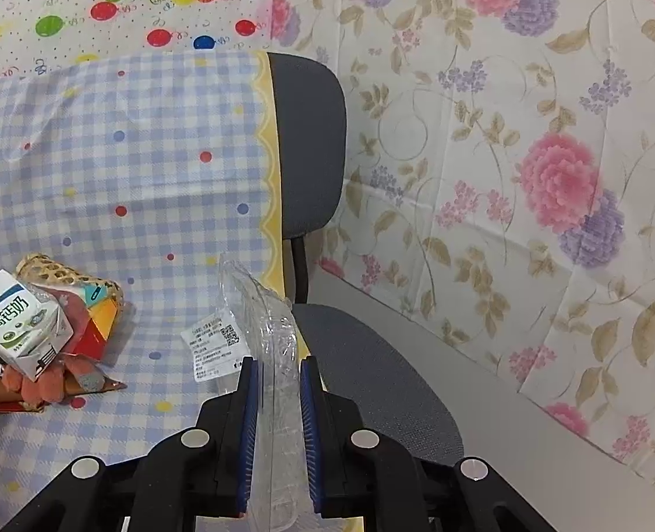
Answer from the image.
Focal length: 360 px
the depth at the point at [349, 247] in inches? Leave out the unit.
25.6
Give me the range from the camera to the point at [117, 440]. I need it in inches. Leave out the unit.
9.0
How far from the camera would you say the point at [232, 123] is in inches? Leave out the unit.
16.9
